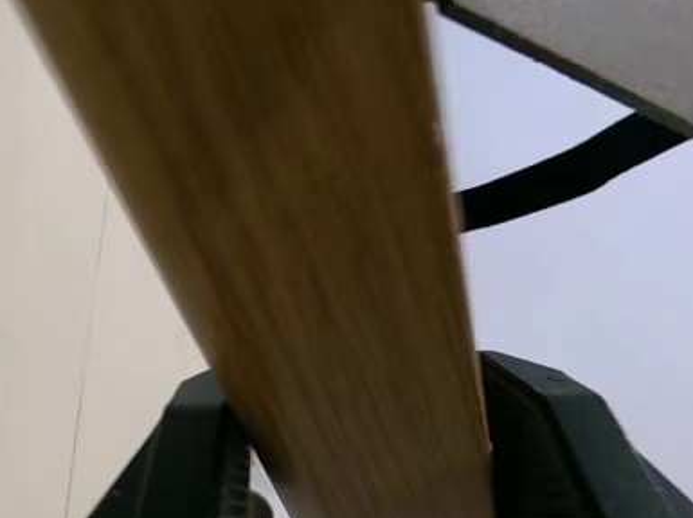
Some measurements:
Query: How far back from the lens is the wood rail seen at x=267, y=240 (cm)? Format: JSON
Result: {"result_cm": 6.0}
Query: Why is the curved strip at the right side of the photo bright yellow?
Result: The curved strip at the right side is black, not bright yellow.
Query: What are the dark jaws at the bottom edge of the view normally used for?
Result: They are normally used for gripping and holding objects.
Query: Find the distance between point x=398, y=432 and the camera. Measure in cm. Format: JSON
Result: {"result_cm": 7.3}
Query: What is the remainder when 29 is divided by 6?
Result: The remainder is five.
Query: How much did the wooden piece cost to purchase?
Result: The photo cannot show its price.
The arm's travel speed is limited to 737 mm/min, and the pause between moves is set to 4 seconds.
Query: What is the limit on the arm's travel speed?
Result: The arm's travel speed is limited to 737 mm/min.
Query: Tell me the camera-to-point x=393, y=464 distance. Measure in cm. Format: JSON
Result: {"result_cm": 7.6}
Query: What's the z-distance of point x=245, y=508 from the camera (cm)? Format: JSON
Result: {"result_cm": 7.7}
